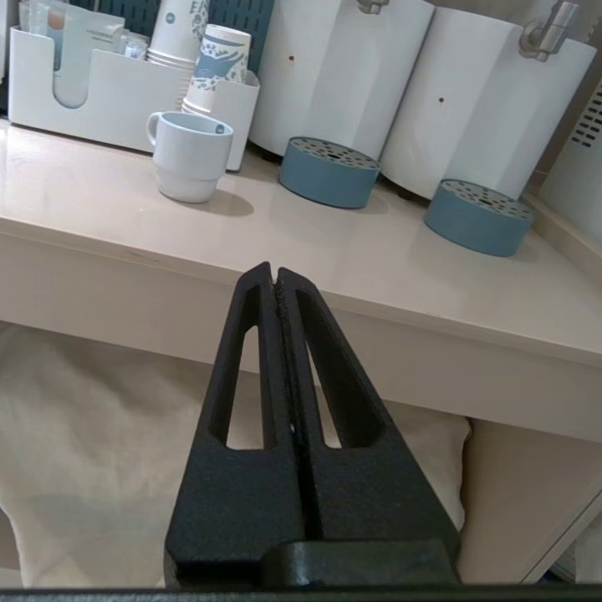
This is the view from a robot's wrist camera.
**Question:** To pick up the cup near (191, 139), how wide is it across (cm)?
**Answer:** 7.2 cm

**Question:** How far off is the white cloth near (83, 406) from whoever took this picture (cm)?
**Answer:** 72.5 cm

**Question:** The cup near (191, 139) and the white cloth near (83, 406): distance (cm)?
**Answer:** 39.0 cm

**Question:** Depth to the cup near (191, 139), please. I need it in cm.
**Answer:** 51.6 cm

